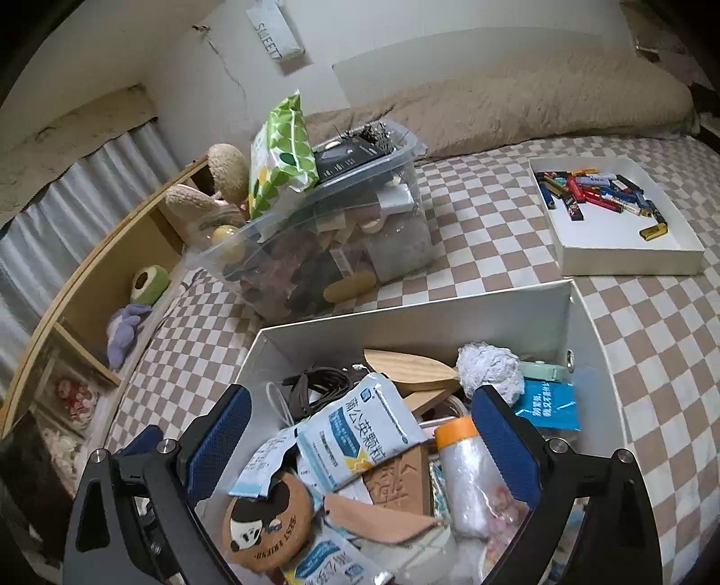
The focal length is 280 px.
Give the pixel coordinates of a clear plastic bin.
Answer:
[333,233]

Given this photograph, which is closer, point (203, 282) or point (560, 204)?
point (560, 204)

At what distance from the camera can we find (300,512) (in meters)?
0.158

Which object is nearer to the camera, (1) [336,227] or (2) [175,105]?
(1) [336,227]

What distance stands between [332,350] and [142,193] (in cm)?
119.2

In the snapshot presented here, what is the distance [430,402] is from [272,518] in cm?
16.5

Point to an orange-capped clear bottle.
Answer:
(468, 473)

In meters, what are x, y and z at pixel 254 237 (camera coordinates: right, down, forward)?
(-0.147, -0.098, 0.351)

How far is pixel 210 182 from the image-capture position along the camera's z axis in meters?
0.920

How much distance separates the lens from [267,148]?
0.277 metres

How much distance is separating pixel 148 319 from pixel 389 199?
78.3 cm

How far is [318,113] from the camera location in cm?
83.8

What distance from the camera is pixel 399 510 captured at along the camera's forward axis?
14.6cm

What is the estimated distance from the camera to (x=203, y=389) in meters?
0.427

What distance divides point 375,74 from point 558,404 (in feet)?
3.654

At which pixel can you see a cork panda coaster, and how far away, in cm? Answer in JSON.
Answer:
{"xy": [266, 522], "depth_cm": 15.7}

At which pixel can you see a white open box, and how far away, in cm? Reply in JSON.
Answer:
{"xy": [419, 319], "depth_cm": 23.1}

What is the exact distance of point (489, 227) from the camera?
418mm

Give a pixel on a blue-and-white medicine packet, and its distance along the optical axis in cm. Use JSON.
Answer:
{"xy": [365, 432], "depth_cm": 19.1}

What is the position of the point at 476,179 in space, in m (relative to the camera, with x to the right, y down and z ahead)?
(0.255, -0.289, 0.536)

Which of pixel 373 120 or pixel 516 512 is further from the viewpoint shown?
pixel 373 120

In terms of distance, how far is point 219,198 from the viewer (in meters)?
0.353
